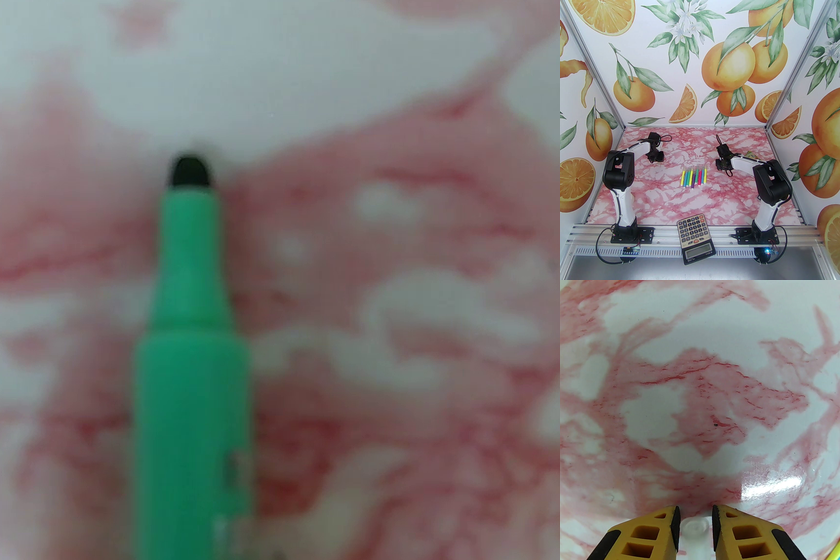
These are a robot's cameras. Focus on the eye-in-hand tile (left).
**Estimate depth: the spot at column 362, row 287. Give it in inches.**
3.7 in.

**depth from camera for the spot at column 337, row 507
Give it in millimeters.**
94 mm.

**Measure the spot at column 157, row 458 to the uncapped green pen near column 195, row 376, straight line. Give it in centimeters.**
1.1 cm.

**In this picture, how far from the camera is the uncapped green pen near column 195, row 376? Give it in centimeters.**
7.7 cm.

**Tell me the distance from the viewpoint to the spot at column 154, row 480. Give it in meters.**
0.075 m.

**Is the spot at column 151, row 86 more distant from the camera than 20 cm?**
No.

